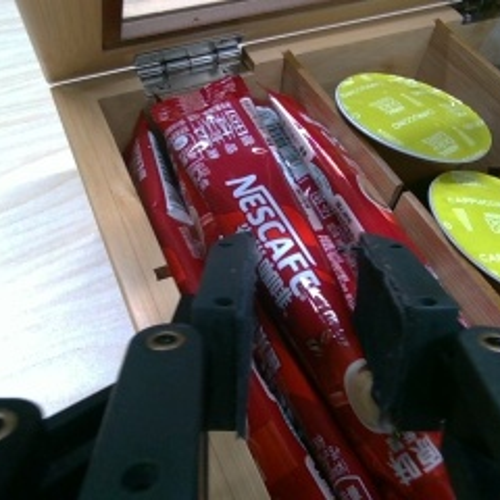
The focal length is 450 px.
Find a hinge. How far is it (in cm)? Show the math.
Location: (186, 63)
Opposite edges: (140, 79), (244, 49)
Size in pixels = √((244 - 140)² + (79 - 49)²) = 108 px
True size ≈ 3.8 cm
Distance from the camera = focal length · true size / size in pixels = 450 · 3.8 / 108 = 15.8 cm
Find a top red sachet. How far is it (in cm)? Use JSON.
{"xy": [286, 240], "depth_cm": 10.5}
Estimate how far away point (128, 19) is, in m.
0.12
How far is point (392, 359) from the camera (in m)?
0.07
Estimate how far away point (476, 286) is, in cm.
11.0
